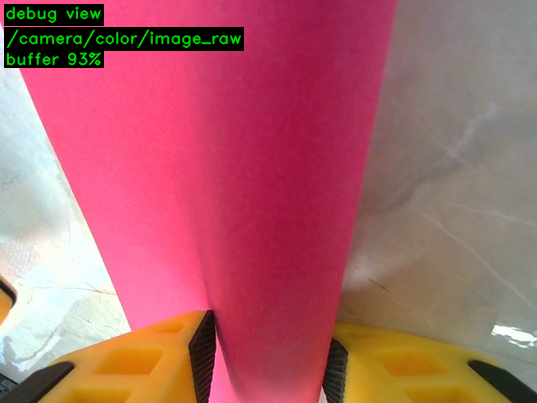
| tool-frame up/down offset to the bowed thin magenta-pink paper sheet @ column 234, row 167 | 5 cm up |
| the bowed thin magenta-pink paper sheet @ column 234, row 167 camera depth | 5 cm |
